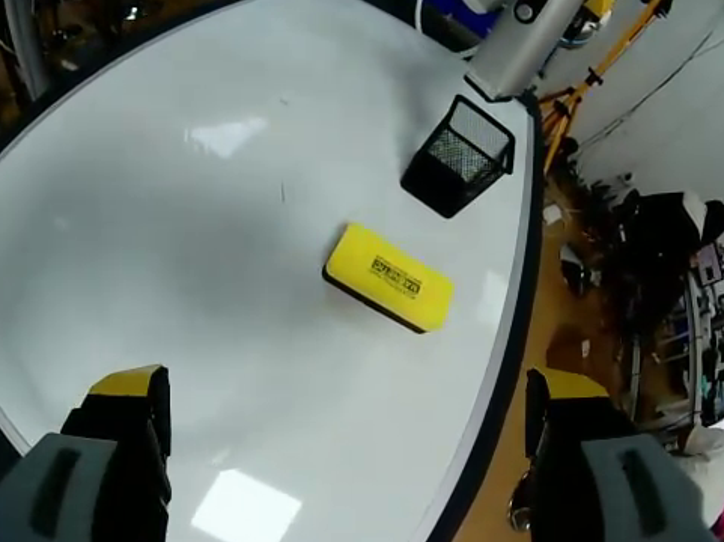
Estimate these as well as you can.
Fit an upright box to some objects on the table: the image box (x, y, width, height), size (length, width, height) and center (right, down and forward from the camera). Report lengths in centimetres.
- yellow whiteboard eraser: [322, 224, 131, 109], [11.3, 5.6, 1.7], [2.4, 1.1, 27.6] cm

